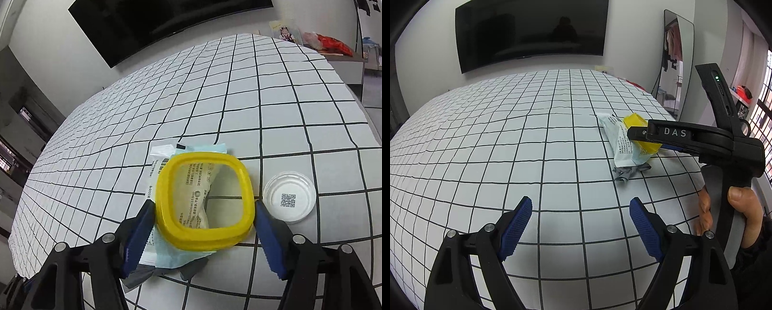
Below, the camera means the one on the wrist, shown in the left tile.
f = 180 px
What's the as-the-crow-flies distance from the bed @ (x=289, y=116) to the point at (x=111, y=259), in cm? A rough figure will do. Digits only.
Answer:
19
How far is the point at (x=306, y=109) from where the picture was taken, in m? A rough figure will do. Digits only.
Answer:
0.16
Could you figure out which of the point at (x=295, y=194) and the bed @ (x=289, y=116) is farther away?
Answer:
bed @ (x=289, y=116)
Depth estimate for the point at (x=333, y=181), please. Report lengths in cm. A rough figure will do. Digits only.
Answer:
10
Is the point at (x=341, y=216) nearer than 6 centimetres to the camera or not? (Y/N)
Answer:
N
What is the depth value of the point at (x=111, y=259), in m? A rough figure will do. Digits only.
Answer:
0.06
